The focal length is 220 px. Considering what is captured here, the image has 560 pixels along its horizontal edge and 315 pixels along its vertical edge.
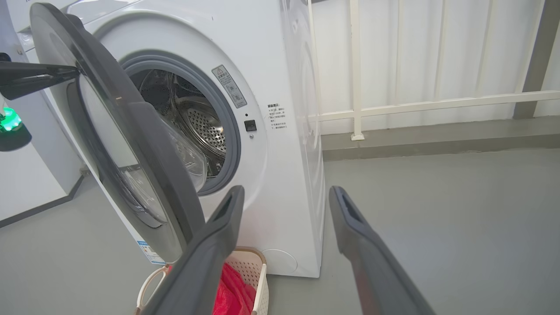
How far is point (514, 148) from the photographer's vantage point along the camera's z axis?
3.206 feet

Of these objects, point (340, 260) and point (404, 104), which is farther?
point (404, 104)

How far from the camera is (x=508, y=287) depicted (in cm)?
41.6

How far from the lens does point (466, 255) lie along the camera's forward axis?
509mm

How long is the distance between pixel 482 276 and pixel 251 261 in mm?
523

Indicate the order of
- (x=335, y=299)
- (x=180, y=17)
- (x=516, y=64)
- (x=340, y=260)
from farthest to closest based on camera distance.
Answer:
(x=516, y=64) → (x=340, y=260) → (x=335, y=299) → (x=180, y=17)

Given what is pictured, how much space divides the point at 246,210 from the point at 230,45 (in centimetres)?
32.5

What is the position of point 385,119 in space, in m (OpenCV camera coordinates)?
(0.553, -0.193, 1.114)

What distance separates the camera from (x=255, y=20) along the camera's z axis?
320 millimetres

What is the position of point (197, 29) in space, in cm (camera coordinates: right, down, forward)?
(-13.3, -20.5, 34.0)

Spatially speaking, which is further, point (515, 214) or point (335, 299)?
point (515, 214)

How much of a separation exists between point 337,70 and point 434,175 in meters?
0.624

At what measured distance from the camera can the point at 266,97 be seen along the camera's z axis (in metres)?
0.361

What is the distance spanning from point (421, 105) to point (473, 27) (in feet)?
1.194

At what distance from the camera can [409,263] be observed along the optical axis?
0.526 metres

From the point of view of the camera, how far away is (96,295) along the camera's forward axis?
628 mm

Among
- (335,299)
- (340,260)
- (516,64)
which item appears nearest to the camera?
(335,299)

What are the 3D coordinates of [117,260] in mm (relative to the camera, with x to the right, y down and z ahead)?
(-593, 384, 758)

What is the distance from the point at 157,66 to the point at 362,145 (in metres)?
0.923

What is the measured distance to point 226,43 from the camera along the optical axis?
1.117 ft

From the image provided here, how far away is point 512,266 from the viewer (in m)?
0.454

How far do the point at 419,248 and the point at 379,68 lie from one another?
791 mm

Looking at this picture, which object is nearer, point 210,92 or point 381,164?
point 210,92
